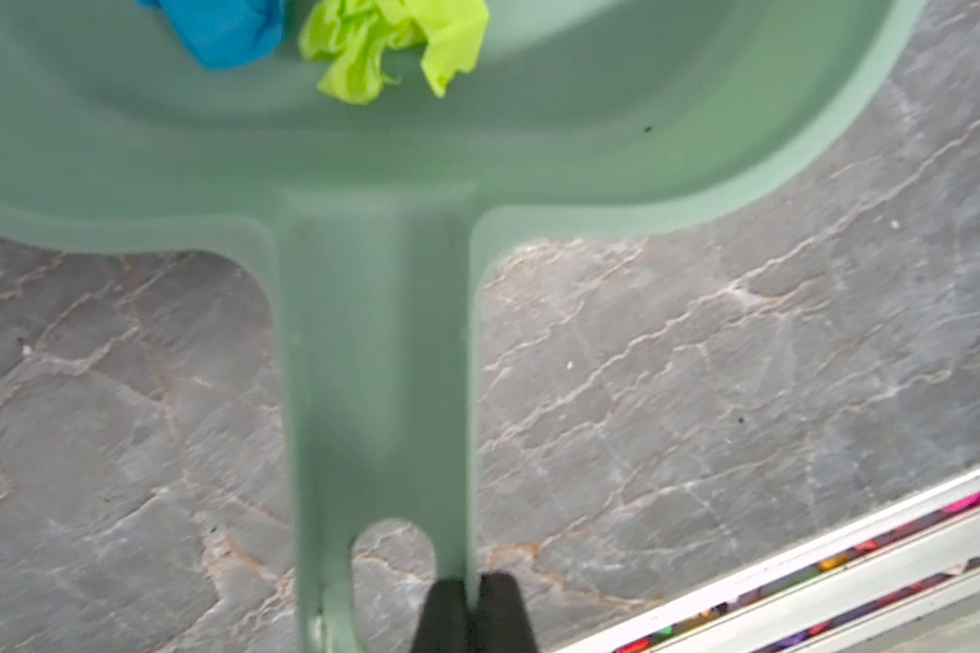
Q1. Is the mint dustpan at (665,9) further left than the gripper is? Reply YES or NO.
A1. NO

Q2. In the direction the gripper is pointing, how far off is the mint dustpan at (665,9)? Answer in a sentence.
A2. The mint dustpan at (665,9) is 2.0 inches ahead.

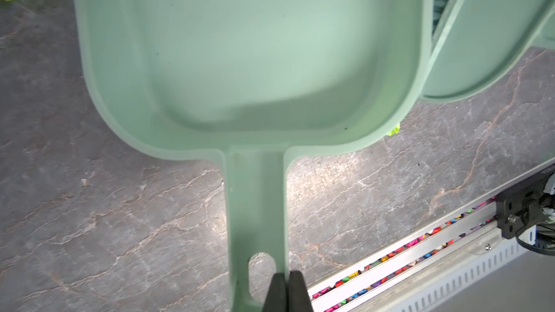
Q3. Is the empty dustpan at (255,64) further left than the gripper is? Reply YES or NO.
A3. YES

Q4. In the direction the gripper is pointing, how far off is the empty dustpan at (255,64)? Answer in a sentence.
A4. The empty dustpan at (255,64) is 2.7 inches ahead.

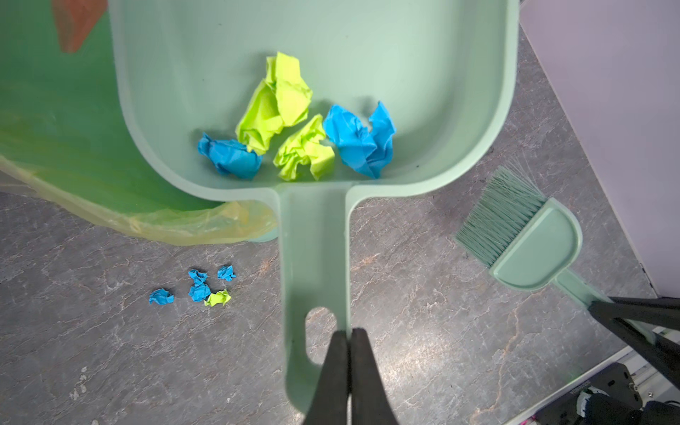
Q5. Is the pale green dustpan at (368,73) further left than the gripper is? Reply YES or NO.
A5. NO

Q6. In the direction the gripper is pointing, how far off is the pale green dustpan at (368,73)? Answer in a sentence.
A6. The pale green dustpan at (368,73) is 3.1 inches ahead.

